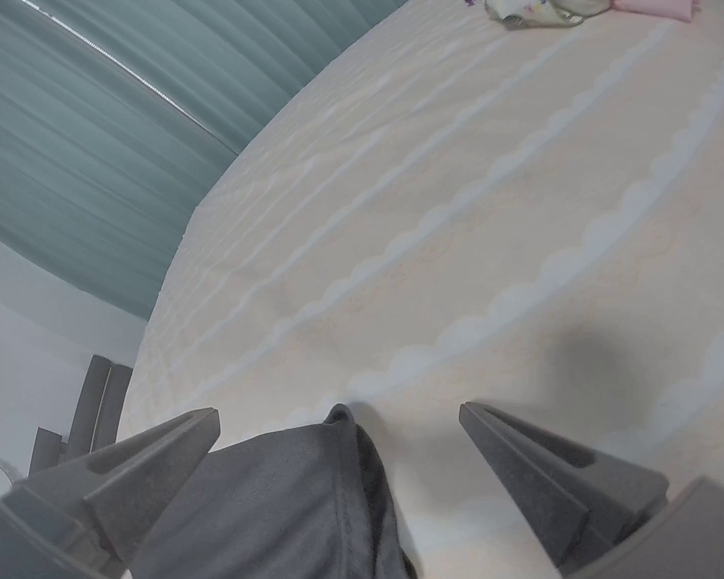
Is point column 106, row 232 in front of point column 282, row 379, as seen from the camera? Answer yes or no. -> no
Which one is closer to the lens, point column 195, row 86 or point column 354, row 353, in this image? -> That would be point column 354, row 353.
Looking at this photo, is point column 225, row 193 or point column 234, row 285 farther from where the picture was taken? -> Looks like point column 225, row 193.
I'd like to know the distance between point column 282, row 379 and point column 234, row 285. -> Looks like 18.1 cm.
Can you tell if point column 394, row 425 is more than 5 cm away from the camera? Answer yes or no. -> yes
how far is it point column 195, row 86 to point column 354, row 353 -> Roughly 153.6 cm.
